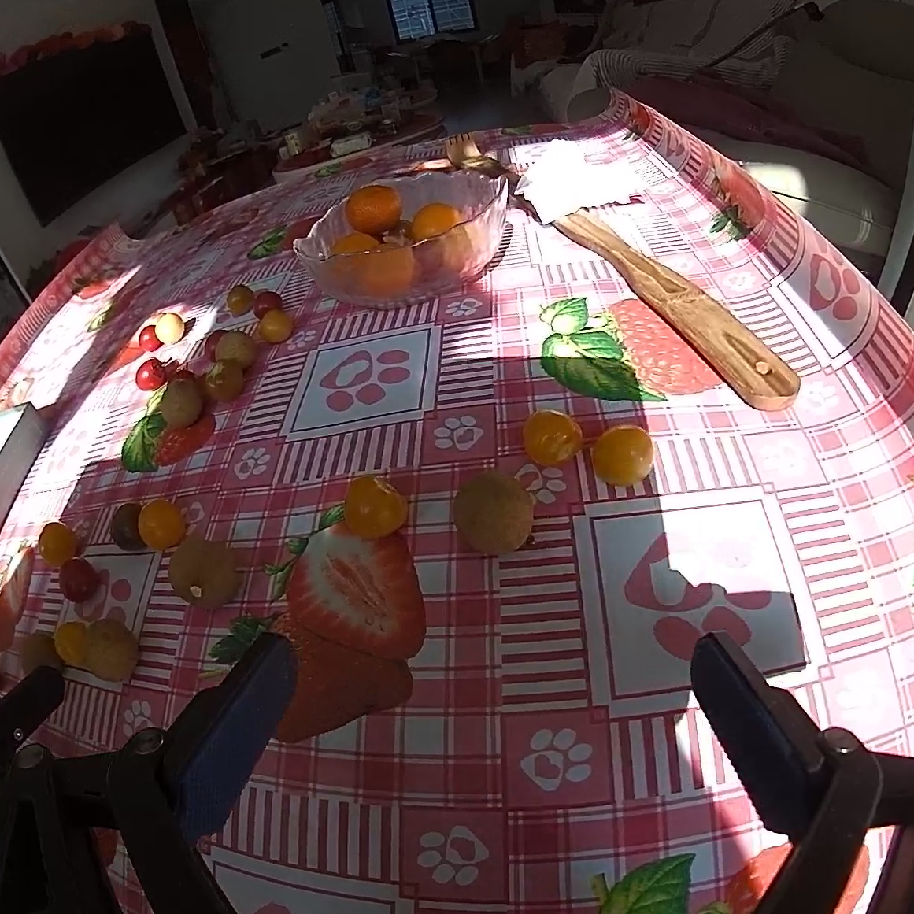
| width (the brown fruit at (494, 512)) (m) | 0.026 |
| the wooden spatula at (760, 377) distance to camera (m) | 0.173 |
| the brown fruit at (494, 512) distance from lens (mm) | 145 |
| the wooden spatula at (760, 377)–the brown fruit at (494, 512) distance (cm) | 12.6 |
